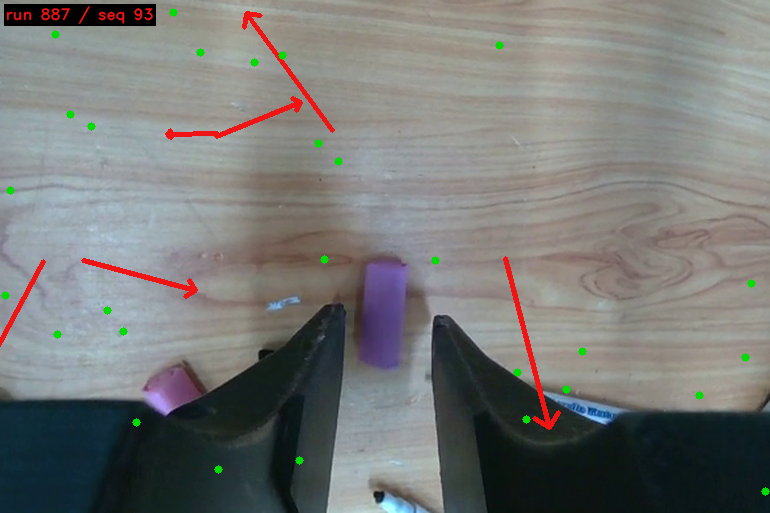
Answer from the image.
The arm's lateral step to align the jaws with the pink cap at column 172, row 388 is 5.7 cm to the left.
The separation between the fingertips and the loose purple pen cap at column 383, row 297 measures 0.8 cm.
